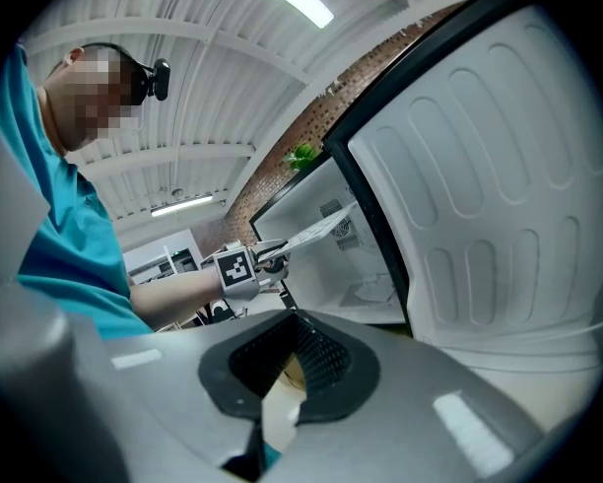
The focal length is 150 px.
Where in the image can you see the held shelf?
(317,228)

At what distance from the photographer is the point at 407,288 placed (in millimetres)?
214

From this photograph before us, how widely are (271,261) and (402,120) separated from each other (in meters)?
0.314

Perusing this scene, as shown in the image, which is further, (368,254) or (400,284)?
(368,254)

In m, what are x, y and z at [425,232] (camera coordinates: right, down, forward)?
(0.177, -0.012, 0.177)

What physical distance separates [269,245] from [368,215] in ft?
0.670

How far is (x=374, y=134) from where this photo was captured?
165mm

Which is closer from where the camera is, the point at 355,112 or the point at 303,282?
the point at 355,112

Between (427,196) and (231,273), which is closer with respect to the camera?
(427,196)

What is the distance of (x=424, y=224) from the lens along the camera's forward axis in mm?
174

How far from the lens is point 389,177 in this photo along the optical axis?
0.181 meters

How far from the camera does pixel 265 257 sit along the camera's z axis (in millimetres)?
286

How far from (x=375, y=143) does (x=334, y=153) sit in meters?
0.068

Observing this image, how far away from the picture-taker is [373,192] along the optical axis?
0.204 metres

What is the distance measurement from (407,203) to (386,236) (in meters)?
0.058

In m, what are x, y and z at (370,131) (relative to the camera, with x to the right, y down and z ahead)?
(0.099, -0.152, 0.166)

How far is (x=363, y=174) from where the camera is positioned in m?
0.203

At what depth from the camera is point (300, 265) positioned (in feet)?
2.070
